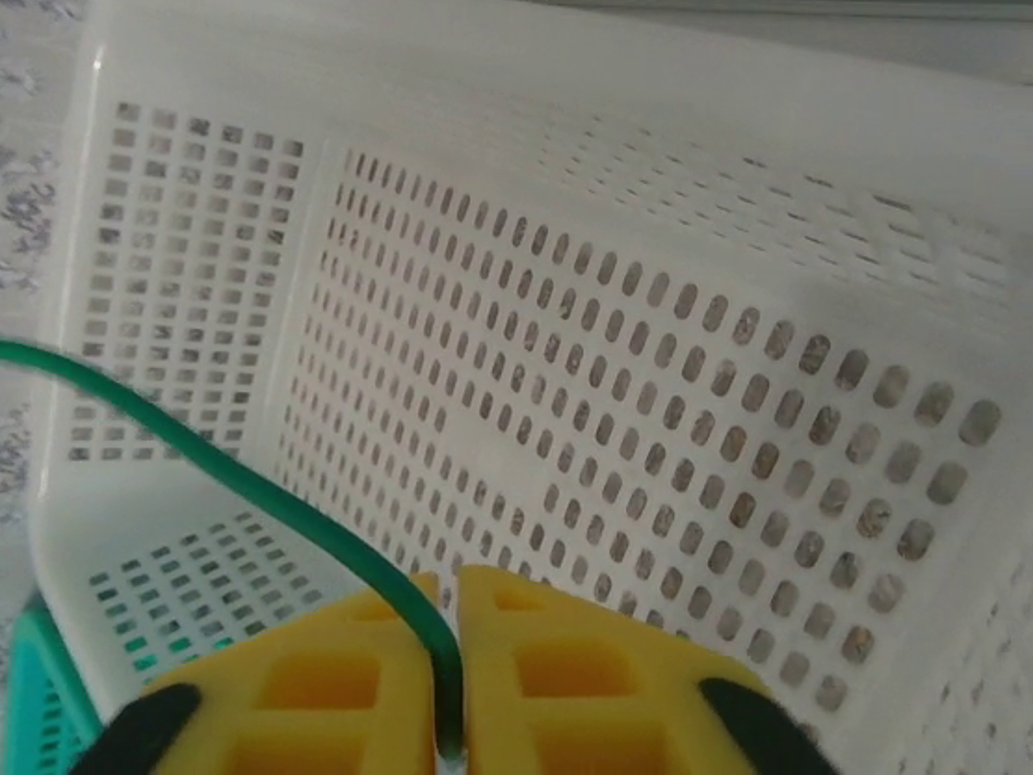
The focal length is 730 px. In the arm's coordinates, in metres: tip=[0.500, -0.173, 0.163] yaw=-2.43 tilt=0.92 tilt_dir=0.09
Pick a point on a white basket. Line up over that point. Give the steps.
White basket: pixel (634, 315)
Where the gripper would land: (832, 474)
Error right in the image ~ -0.054 m
Error up in the image ~ 0.044 m
Image right, in the arm's axes = (cos(yaw), sin(yaw)) = (cos(-2.43), sin(-2.43)) = (-0.757, -0.653)
Image up, in the arm's axes = (-sin(yaw), cos(yaw)) = (0.653, -0.757)
Move = error right * image right + error up * image up = -0.054 * (-0.757, -0.653) + 0.044 * (0.653, -0.757) = (0.070, 0.002) m
Goal = tip + move = (0.500, -0.173) + (0.070, 0.002) = (0.570, -0.171) m
Distance to move = sqrt(0.070**2 + 0.002**2) = 0.070 m
Lined up before the move (within 0.02 m)? 0.070 >= 0.02, so no
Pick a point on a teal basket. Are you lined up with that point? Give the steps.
Teal basket: pixel (52, 723)
Where the gripper would land: (832, 474)
Error right in the image ~ -0.348 m
Error up in the image ~ -0.153 m
Image right, in the arm's axes = (cos(yaw), sin(yaw)) = (cos(-2.43), sin(-2.43)) = (-0.757, -0.653)
Image up, in the arm's axes = (-sin(yaw), cos(yaw)) = (0.653, -0.757)
Move = error right * image right + error up * image up = -0.348 * (-0.757, -0.653) + (-0.153) * (0.653, -0.757) = (0.164, 0.343) m
Goal = tip + move = (0.500, -0.173) + (0.164, 0.343) = (0.664, 0.170) m
Distance to move = sqrt(0.164**2 + 0.343**2) = 0.380 m
Lined up (within 0.02 m)? 0.380 >= 0.02, so no
